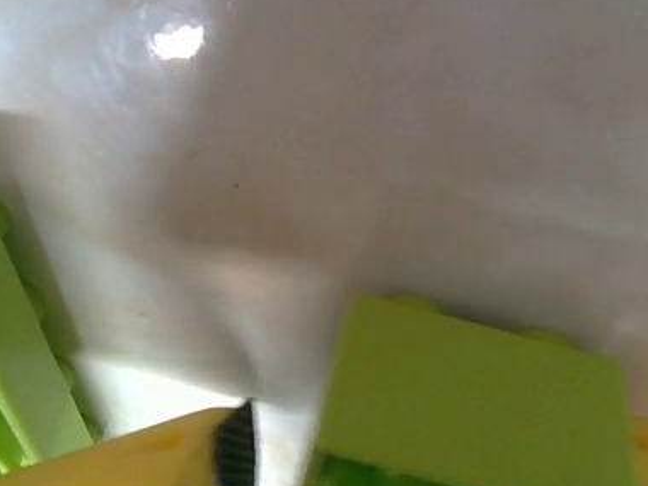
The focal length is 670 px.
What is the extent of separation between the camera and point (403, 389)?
6.8 cm

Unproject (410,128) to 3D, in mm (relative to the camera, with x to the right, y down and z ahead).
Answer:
(8, -11, 64)

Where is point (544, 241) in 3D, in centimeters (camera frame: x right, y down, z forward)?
(2.4, 0.0, 7.0)

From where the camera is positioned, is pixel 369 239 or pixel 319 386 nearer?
pixel 369 239

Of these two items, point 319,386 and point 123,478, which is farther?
point 319,386

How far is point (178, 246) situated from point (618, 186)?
0.167ft

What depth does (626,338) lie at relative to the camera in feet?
0.252

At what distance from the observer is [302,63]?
62 millimetres

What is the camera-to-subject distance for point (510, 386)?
7.0 cm

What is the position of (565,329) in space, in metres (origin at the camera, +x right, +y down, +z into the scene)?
(0.029, 0.010, 0.078)

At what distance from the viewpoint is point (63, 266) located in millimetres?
91

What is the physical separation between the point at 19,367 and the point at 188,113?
0.044 metres

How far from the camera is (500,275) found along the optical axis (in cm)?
7.5

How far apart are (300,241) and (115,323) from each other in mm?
34

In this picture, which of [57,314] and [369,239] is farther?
[57,314]

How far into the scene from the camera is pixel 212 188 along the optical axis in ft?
0.249

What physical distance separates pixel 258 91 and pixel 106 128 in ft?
0.061

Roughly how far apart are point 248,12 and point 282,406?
0.062 meters

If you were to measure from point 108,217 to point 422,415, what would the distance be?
0.143 ft

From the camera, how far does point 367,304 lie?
7.6cm

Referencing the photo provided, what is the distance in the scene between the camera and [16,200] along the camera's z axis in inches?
3.32
